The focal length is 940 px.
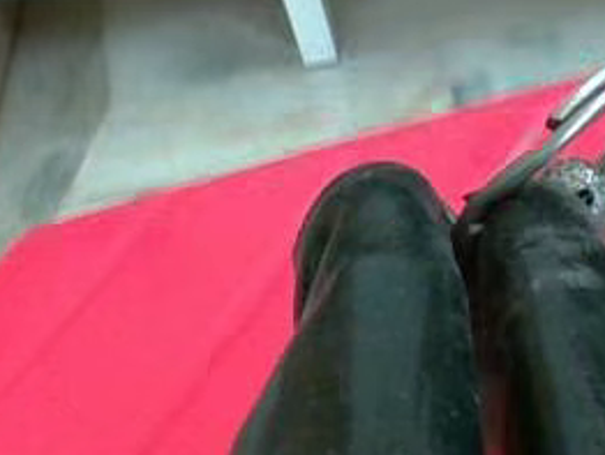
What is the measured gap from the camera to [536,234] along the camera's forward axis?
0.077m

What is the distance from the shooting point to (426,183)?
84 mm

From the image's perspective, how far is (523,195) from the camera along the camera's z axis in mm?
87

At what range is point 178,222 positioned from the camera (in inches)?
12.60

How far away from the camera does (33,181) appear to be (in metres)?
1.004

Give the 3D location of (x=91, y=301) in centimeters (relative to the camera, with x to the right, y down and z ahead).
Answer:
(-6.7, 2.4, 31.3)

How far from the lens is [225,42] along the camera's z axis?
1080 millimetres

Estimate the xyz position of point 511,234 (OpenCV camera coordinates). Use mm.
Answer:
(18, 1, 79)

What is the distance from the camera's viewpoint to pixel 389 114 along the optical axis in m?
0.945

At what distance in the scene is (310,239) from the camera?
8.3 centimetres

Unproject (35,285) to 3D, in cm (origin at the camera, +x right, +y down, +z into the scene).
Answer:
(-8.7, 1.9, 32.3)

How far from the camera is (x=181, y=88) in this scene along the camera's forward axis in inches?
41.22
